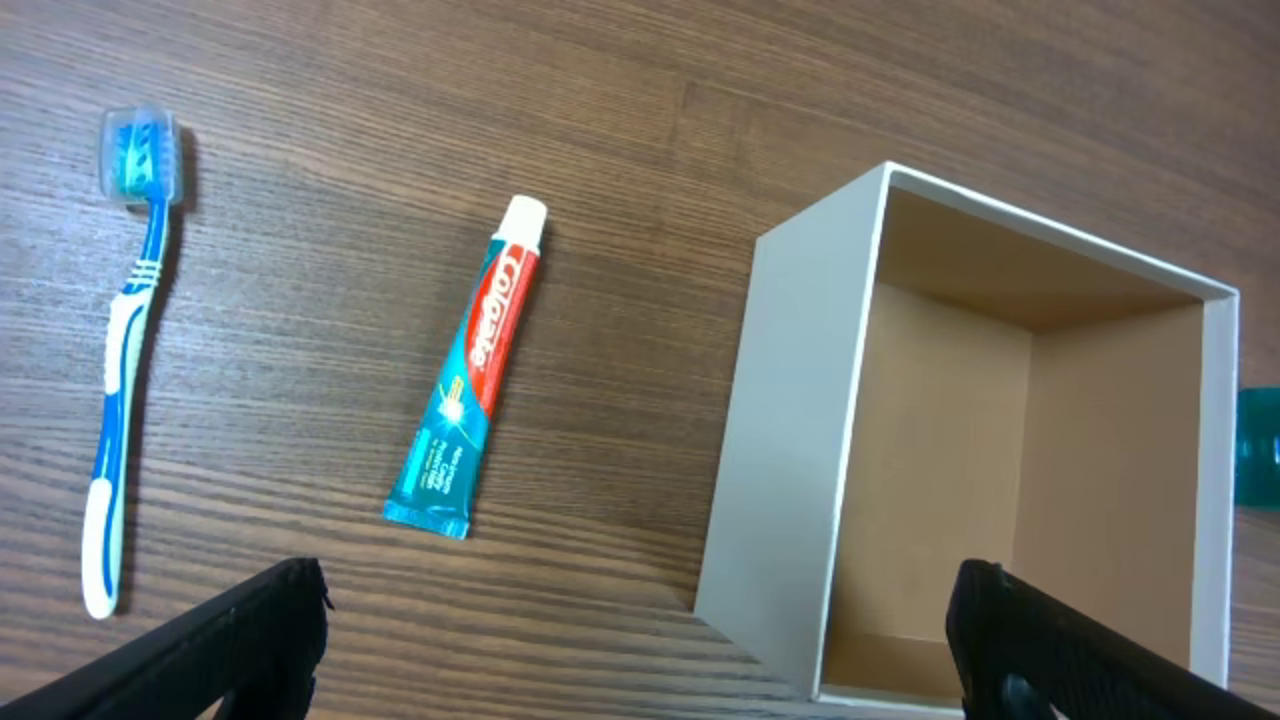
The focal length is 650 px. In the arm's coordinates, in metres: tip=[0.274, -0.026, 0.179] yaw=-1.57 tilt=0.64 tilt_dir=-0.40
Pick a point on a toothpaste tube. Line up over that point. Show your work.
Toothpaste tube: at (471, 371)
Spot straight below the gripper: (510, 494)
Error right in the picture ≈ -0.019 m
Error up in the picture ≈ 0.050 m
Picture right, in the arm's axes = (cos(yaw), sin(yaw)) = (cos(-1.57), sin(-1.57)) = (0.001, -1.000)
Picture up, in the arm's axes = (-sin(yaw), cos(yaw)) = (1.000, 0.001)
Move = error right × picture right + error up × picture up = -0.019 × (0.001, -1.000) + 0.050 × (1.000, 0.001) = (0.050, 0.019) m
Goal = tip + move = (0.274, -0.026) + (0.050, 0.019) = (0.324, -0.007) m
Length of the move = √(0.050² + 0.019²) = 0.053 m
Lined up already (within 0.02 m)? 0.053 ≥ 0.02, so no
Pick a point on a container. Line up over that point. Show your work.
Container: at (803, 401)
Spot straight below the gripper: (510, 494)
Error right in the picture ≈ 0.100 m
Error up in the picture ≈ 0.038 m
Picture right, in the arm's axes = (cos(yaw), sin(yaw)) = (cos(-1.57), sin(-1.57)) = (0.001, -1.000)
Picture up, in the arm's axes = (-sin(yaw), cos(yaw)) = (1.000, 0.001)
Move = error right × picture right + error up × picture up = 0.100 × (0.001, -1.000) + 0.038 × (1.000, 0.001) = (0.038, -0.100) m
Goal = tip + move = (0.274, -0.026) + (0.038, -0.100) = (0.312, -0.126) m
Length of the move = √(0.038² + (-0.100)²) = 0.107 m
Lined up already (within 0.02 m)? 0.107 ≥ 0.02, so no
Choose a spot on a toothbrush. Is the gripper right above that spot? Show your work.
Toothbrush: at (123, 343)
Spot straight below the gripper: (510, 494)
Error right in the picture ≈ -0.143 m
Error up in the picture ≈ 0.056 m
Picture right, in the arm's axes = (cos(yaw), sin(yaw)) = (cos(-1.57), sin(-1.57)) = (0.001, -1.000)
Picture up, in the arm's axes = (-sin(yaw), cos(yaw)) = (1.000, 0.001)
Move = error right × picture right + error up × picture up = -0.143 × (0.001, -1.000) + 0.056 × (1.000, 0.001) = (0.056, 0.143) m
Goal = tip + move = (0.274, -0.026) + (0.056, 0.143) = (0.330, 0.117) m
Length of the move = √(0.056² + 0.143²) = 0.154 m
Lined up (within 0.02 m)? 0.154 ≥ 0.02, so no
